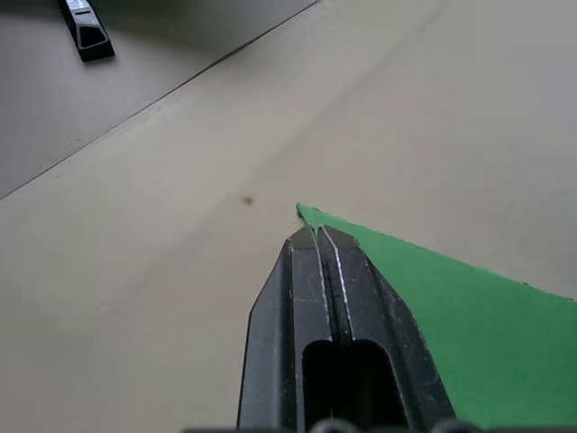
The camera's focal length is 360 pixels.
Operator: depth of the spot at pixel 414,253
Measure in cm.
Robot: 11 cm
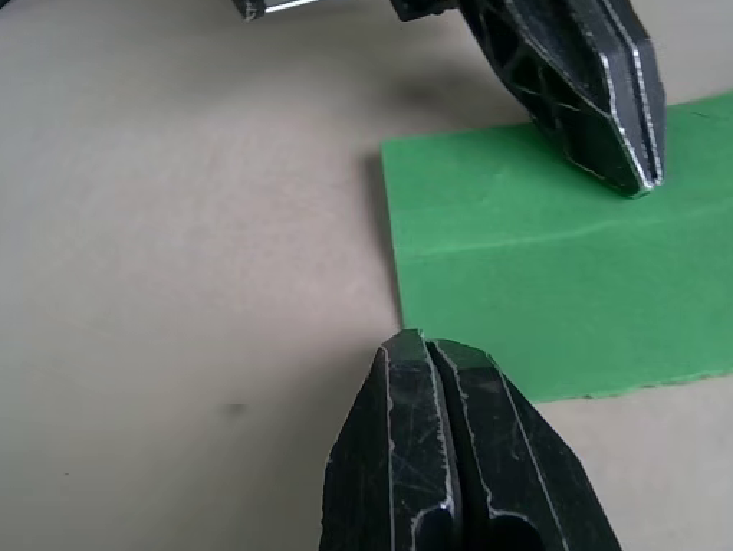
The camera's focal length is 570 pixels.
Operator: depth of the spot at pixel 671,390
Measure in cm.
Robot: 10 cm
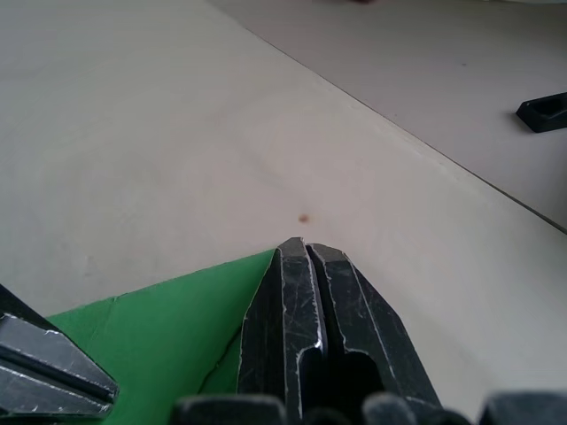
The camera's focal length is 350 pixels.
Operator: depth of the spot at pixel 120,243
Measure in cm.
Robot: 12 cm
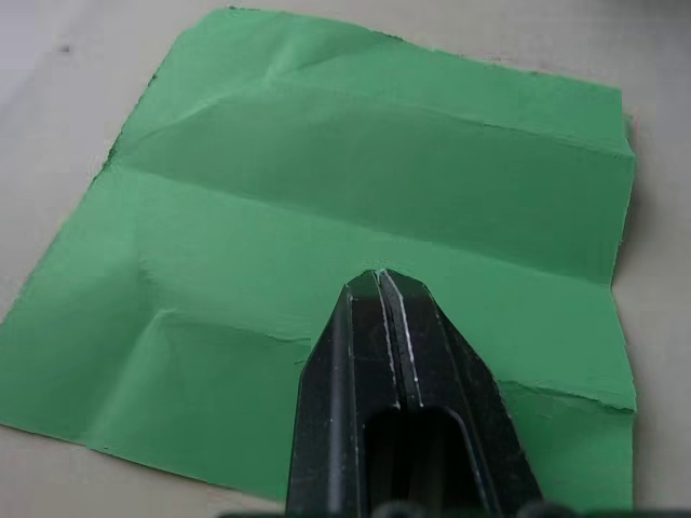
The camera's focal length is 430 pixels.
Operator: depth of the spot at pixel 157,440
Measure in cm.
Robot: 9 cm
